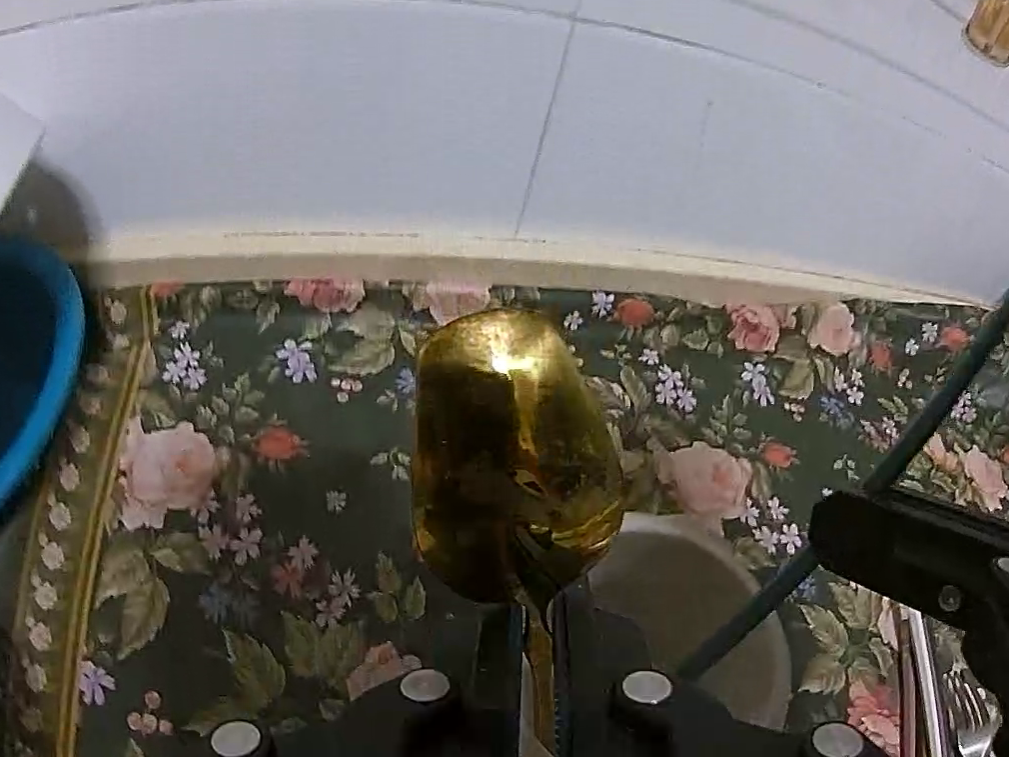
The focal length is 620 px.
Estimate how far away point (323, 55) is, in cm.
22.0
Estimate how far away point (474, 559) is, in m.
0.090
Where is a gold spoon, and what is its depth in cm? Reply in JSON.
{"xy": [513, 464], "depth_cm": 8.4}
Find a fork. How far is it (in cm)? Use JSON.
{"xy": [974, 717], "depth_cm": 25.0}
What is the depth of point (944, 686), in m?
0.262
